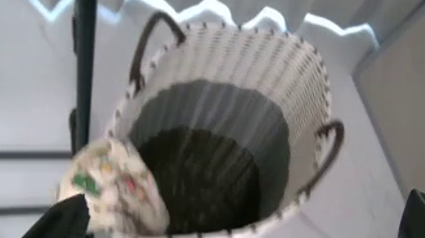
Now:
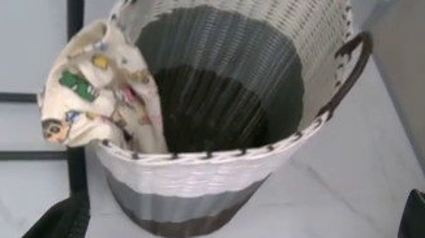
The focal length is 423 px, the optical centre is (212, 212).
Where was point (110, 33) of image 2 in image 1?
[114, 149]
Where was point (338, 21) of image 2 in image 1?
[318, 98]
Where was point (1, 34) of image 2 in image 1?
[17, 96]
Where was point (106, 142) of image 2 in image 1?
[111, 229]
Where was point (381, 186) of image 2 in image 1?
[369, 229]
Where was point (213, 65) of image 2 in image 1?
[208, 126]
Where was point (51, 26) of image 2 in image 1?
[61, 87]
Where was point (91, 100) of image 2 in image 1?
[98, 196]
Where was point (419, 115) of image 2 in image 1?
[405, 159]
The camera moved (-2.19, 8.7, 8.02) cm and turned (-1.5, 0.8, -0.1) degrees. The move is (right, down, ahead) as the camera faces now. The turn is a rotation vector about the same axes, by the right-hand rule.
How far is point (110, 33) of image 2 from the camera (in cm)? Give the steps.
In image 1: (114, 149)
Lens distortion: small
With the camera's turn undone = (114, 149) rotated by (1.5, -0.8, 0.1) degrees = (107, 137)
Shift in y = 137 − 33 = 104 px
Pixels from centre = 137 − 212 = -75 px
Depth = (focal length × move down − pixels from centre × move ahead) ÷ shift = (423 × 8.7 − (-75) × 8.02) ÷ 104 = (3680.1 − (-601.5)) ÷ 104 = 4281.6 ÷ 104 = 41.2 cm
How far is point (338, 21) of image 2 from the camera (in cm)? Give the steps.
In image 1: (318, 98)
Lens distortion: small
With the camera's turn undone = (318, 98) rotated by (1.5, -0.8, 0.1) degrees = (313, 87)
Shift in y = 87 − 21 = 66 px
Pixels from centre = 87 − 212 = -125 px
Depth = (focal length × move down − pixels from centre × move ahead) ÷ shift = (423 × 8.7 − (-125) × 8.02) ÷ 66 = (3680.1 − (-1002.5)) ÷ 66 = 4682.6 ÷ 66 = 70.9 cm
